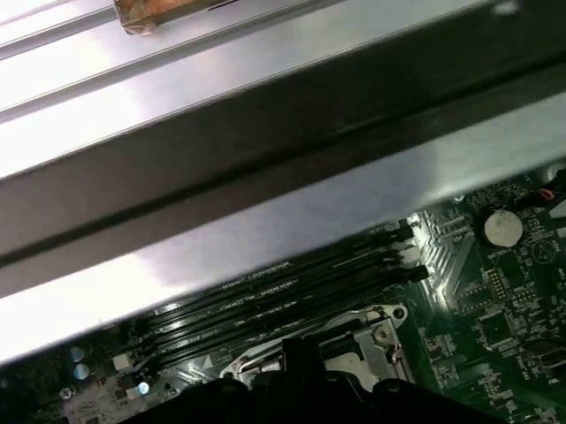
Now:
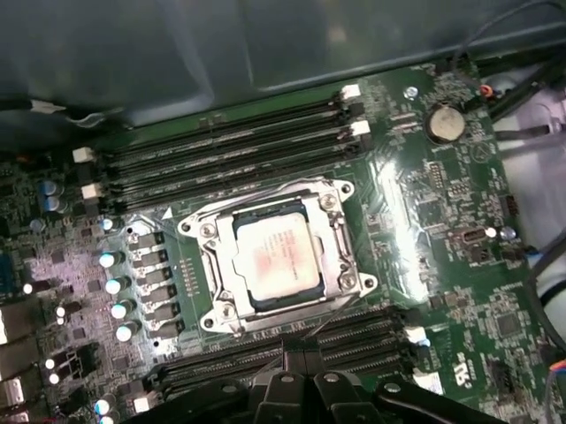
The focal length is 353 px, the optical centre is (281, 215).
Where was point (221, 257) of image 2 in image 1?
hidden
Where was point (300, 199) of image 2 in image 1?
[351, 334]
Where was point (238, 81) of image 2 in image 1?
hidden
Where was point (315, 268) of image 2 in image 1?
hidden
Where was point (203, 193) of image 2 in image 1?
[243, 336]
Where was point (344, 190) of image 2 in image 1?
[397, 314]
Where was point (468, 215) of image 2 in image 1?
[539, 324]
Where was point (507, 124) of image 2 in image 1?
[563, 208]
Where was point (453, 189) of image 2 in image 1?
[517, 297]
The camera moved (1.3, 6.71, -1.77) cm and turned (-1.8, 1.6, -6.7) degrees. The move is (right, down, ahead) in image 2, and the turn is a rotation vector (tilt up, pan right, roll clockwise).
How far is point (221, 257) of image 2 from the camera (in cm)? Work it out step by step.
Match in image 1: hidden, so can't triangulate
Depth ≈ 19.5 cm
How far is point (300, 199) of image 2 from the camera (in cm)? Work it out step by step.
Match in image 1: (351, 334)
Lens distortion: small
Corrected for the turn = (351, 334) rotated by (1.8, -1.6, 6.7) degrees = (327, 328)
Shift in y = 328 - 199 = 129 px
Pixels from centre = 328 - 215 = 113 px
Depth = (focal length · move down - pixels from centre · move ahead) / shift = (353 · 6.71 - 113 · (-1.77)) / 129 = (2368.63 - (-200.01)) / 129 = 2568.64 / 129 = 19.9 cm
